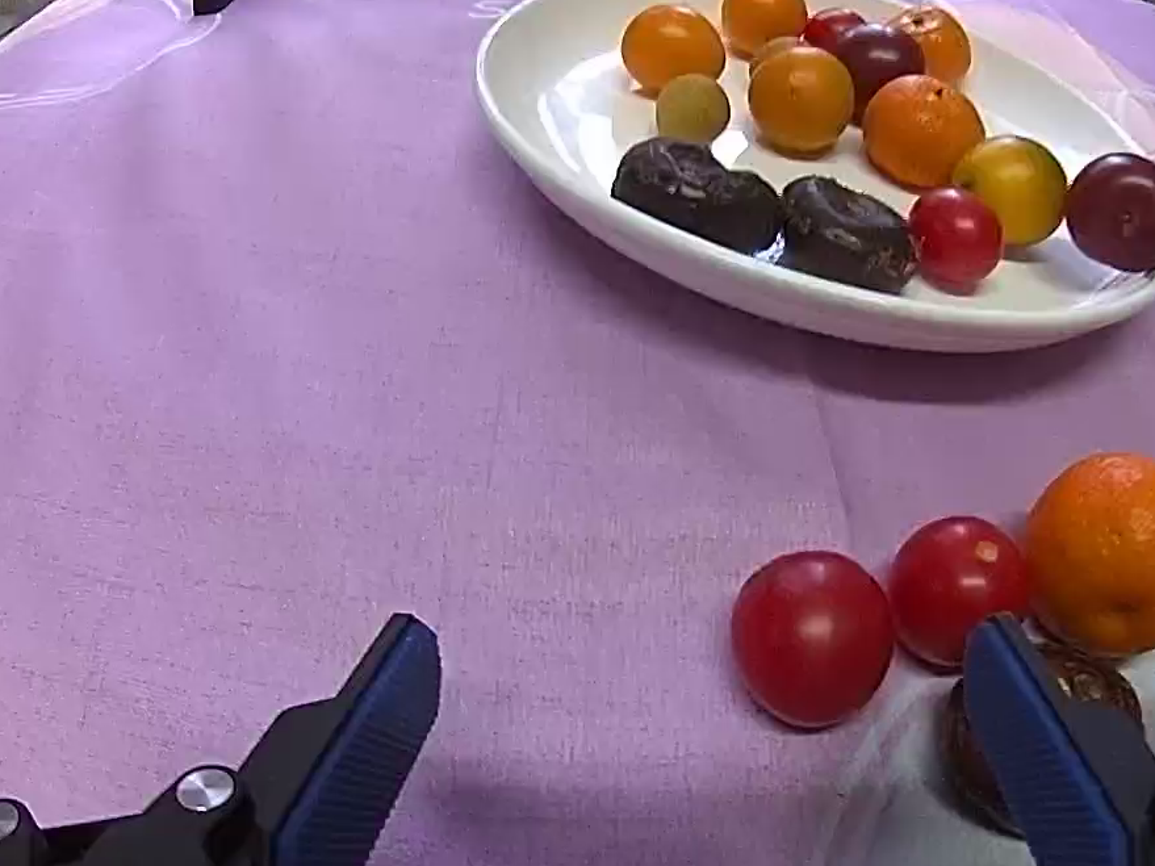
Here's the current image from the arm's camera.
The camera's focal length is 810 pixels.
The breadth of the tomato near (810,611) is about 30mm.
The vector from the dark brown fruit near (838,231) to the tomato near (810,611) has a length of 109mm.
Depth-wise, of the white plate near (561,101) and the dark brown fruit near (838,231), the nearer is the dark brown fruit.
